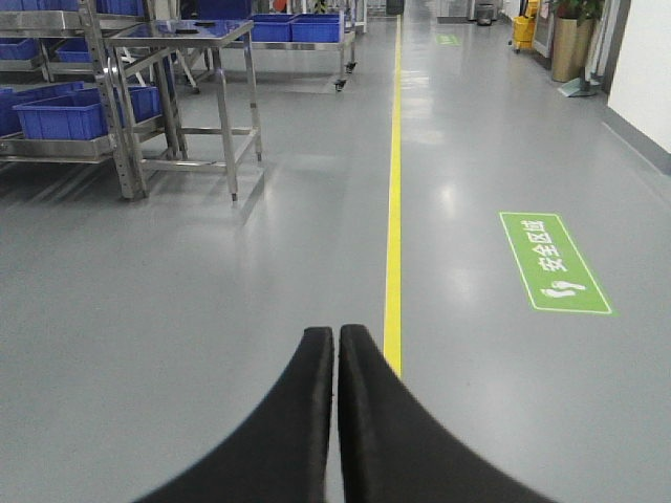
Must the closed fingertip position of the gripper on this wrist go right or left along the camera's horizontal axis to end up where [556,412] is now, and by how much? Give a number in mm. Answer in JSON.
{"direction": "right", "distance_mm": 585}

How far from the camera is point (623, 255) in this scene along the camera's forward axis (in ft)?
6.872

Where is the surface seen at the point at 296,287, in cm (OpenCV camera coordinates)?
(-14.6, 19.6, 189.8)

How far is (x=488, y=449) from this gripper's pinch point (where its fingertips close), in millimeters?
1328

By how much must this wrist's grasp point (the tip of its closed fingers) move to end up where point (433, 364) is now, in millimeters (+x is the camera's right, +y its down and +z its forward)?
(290, 357, 1427)

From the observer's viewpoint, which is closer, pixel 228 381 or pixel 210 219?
pixel 228 381

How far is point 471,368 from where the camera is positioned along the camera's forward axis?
1.534m

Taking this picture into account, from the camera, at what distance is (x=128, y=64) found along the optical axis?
241.4cm

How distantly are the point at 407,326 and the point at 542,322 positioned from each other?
17.64 inches

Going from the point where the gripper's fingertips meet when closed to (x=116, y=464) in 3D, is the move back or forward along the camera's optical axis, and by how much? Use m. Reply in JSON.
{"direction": "forward", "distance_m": 1.144}

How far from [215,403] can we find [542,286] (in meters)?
1.215

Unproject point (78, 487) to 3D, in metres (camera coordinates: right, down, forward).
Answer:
(-0.597, 0.588, 1.210)

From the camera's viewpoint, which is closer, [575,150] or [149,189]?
[149,189]

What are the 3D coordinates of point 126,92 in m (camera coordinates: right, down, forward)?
(-0.953, -0.644, 2.375)

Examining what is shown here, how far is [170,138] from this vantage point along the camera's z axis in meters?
3.041

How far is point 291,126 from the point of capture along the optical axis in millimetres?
3595

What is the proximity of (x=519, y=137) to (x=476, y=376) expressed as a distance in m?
2.247

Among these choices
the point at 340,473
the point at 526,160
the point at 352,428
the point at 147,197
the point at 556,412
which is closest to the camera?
the point at 352,428

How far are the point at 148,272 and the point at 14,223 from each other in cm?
85.8

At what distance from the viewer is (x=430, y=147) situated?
3.215m

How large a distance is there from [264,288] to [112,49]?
1275 millimetres

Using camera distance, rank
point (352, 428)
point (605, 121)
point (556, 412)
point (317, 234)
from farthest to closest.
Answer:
point (605, 121) → point (317, 234) → point (556, 412) → point (352, 428)

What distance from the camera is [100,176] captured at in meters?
2.865

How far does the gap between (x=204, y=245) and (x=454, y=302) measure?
41.30 inches

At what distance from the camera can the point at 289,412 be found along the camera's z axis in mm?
80

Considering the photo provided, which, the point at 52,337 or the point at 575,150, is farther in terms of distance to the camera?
the point at 575,150

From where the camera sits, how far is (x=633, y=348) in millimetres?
1613
